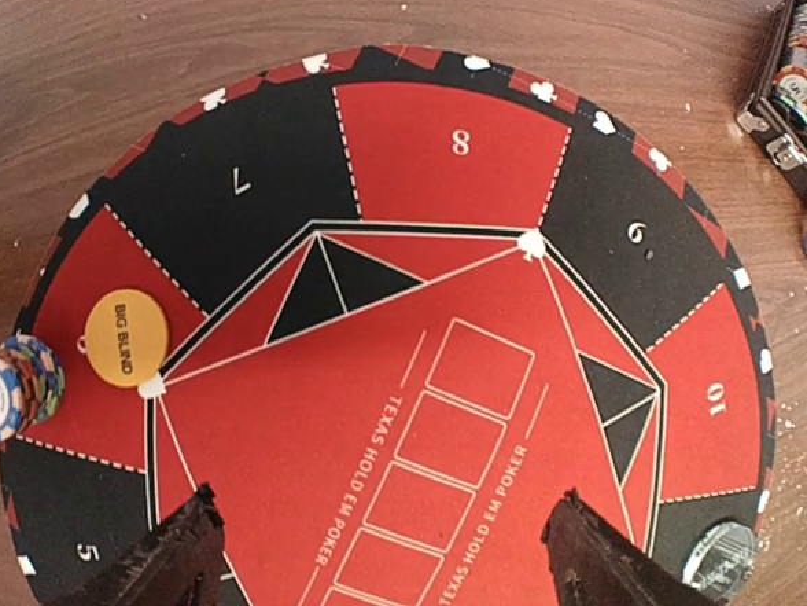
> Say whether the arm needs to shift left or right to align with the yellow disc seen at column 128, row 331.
left
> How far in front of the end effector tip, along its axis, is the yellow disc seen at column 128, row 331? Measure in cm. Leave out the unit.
11
